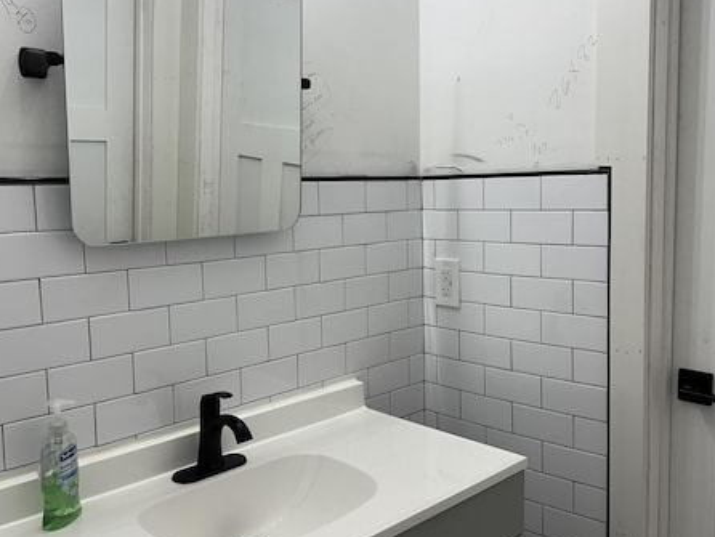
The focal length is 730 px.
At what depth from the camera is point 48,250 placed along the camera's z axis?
128cm

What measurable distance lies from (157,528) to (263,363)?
44cm

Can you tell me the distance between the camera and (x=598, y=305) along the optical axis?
1.66m

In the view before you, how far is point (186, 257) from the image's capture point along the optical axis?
1482 mm

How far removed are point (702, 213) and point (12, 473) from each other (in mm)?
1475

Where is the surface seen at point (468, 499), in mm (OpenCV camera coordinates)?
(207, 429, 1352)

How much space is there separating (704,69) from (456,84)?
1.93 ft

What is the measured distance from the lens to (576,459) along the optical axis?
5.71ft

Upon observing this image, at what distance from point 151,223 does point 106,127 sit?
0.64ft

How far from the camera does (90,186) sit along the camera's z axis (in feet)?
4.23

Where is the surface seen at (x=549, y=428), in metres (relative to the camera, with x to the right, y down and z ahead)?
(0.47, 0.39, 1.78)

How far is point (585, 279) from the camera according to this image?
5.49ft

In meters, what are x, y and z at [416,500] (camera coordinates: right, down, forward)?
(0.10, 0.41, 1.28)

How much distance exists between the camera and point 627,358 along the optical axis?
161cm

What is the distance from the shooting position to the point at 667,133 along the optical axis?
5.22 feet

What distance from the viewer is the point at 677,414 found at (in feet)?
5.52

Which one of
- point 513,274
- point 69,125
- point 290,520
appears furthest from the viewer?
point 513,274

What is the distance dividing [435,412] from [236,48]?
111 cm

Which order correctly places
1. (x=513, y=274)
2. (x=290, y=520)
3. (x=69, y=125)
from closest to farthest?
(x=69, y=125)
(x=290, y=520)
(x=513, y=274)

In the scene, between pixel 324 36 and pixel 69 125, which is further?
pixel 324 36

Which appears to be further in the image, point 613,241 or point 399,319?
point 399,319

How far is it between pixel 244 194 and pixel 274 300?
26 cm

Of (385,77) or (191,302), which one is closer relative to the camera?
(191,302)
